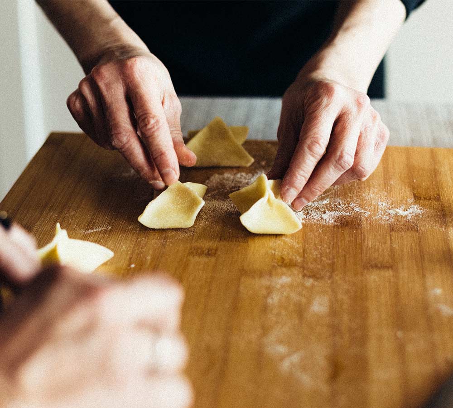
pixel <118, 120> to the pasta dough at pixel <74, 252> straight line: 11.9 centimetres.
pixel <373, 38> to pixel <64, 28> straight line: 29.5 centimetres.
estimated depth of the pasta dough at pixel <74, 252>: 62.3 centimetres.
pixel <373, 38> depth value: 78.4 centimetres.
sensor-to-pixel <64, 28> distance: 79.1 centimetres.
